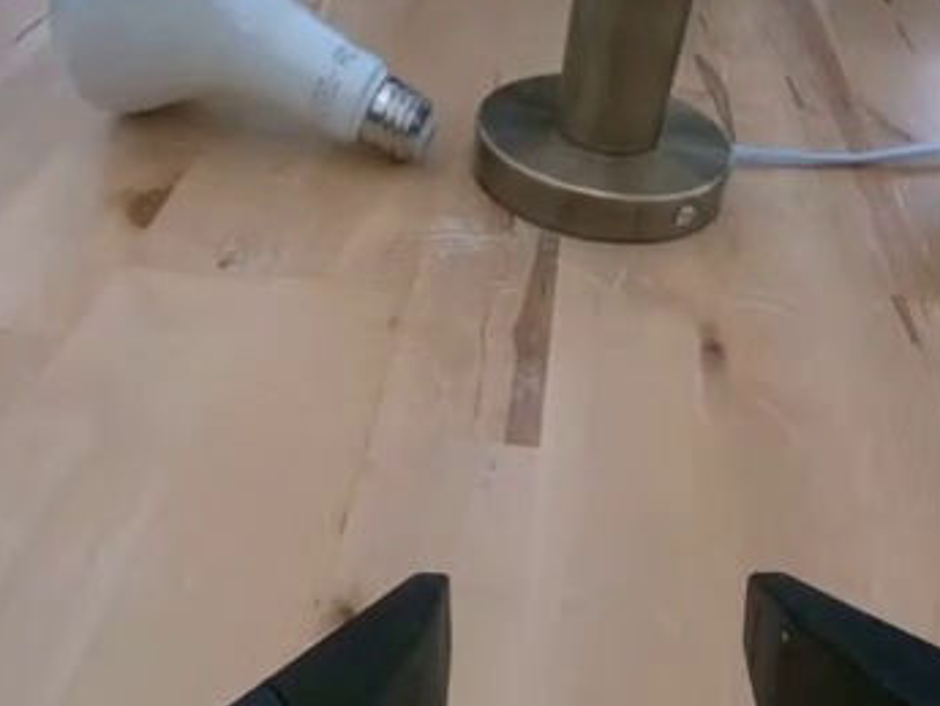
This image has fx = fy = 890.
distance gripper fingertips→the bulb near <175, 34>?
Roughly 0.274 m
